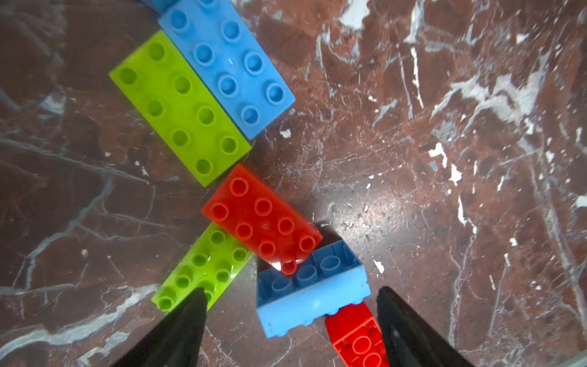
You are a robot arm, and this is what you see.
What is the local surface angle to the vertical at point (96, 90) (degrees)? 90
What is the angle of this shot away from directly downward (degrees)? 14
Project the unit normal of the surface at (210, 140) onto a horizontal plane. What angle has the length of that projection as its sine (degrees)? 2
